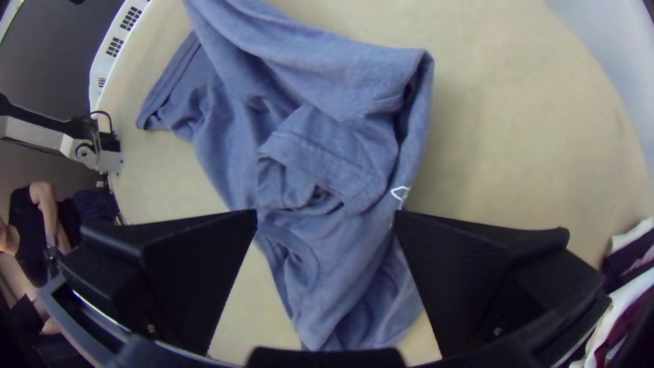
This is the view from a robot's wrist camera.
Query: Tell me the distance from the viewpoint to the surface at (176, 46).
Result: 31.4 centimetres
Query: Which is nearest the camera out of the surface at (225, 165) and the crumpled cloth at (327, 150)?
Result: The crumpled cloth at (327, 150)
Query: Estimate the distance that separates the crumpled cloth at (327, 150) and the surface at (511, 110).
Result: 18.4 centimetres
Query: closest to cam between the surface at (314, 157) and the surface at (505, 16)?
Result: The surface at (314, 157)
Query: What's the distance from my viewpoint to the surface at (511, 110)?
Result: 17.2 centimetres
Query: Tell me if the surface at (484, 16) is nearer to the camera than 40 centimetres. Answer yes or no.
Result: Yes
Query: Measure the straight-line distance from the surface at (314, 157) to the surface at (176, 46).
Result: 36.4 centimetres
